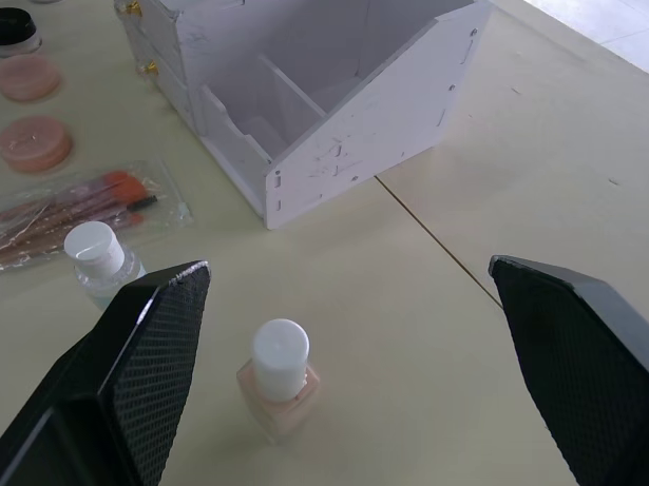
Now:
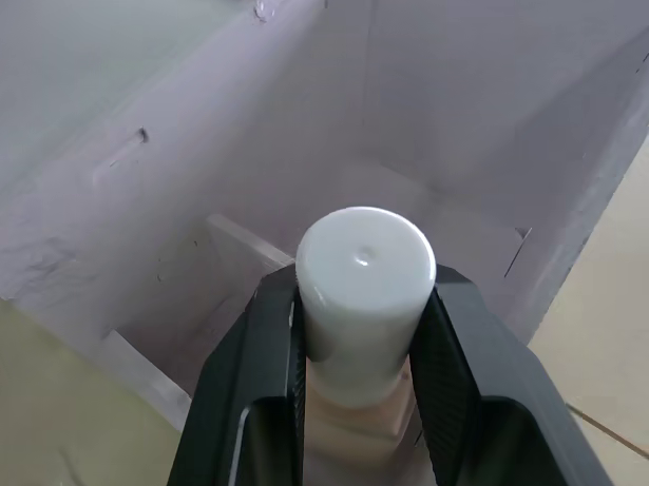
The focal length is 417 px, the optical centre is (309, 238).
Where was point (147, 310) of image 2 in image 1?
[221, 88]
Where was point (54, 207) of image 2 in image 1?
[206, 13]
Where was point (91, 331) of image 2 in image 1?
[198, 82]
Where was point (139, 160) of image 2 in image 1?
[241, 10]
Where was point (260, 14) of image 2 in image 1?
out of view
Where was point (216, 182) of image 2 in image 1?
[270, 39]
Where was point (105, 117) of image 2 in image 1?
out of view
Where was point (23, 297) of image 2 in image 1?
[184, 46]
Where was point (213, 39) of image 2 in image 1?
out of view
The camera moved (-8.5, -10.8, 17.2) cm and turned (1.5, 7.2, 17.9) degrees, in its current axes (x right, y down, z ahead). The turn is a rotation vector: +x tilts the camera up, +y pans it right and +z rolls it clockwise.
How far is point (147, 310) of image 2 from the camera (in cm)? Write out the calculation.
In image 1: (221, 88)
Lens distortion: small
Corrected for the turn = (221, 88) rotated by (-1.5, -7.2, -17.9) degrees = (124, 138)
Disparity in y = 138 - 310 = -172 px
Pixels from centre = 138 - 238 = -100 px
Depth = (focal length × move down - pixels from centre × move ahead) / disparity = (417 × (-10.8) - (-100) × 17.2) / (-172) = (-4503.6 - (-1720)) / (-172) = -2783.6 / (-172) = 16.2 cm
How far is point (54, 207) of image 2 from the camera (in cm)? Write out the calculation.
In image 1: (206, 13)
Lens distortion: small
Corrected for the turn = (206, 13) rotated by (-1.5, -7.2, -17.9) degrees = (85, 68)
Disparity in y = 68 - 207 = -139 px
Pixels from centre = 68 - 238 = -170 px
Depth = (focal length × move down - pixels from centre × move ahead) / disparity = (417 × (-10.8) - (-170) × 17.2) / (-139) = (-4503.6 - (-2924)) / (-139) = -1579.6 / (-139) = 11.4 cm
